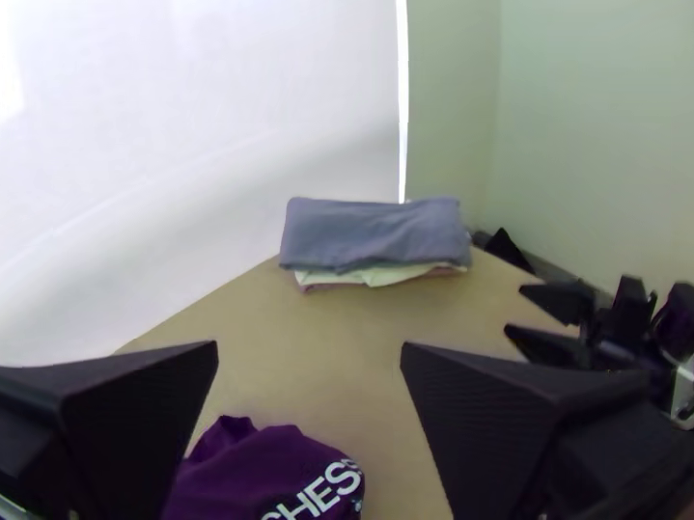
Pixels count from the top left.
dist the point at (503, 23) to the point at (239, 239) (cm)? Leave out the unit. 167.1
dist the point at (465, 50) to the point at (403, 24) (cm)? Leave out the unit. 47.6
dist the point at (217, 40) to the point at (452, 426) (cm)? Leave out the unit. 60.9
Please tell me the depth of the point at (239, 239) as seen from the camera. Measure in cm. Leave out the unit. 67.5
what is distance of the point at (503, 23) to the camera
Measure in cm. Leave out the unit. 124.5
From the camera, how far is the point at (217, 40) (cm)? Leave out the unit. 44.6
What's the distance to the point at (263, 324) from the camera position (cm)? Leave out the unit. 49.9
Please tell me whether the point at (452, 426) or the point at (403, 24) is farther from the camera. point at (403, 24)
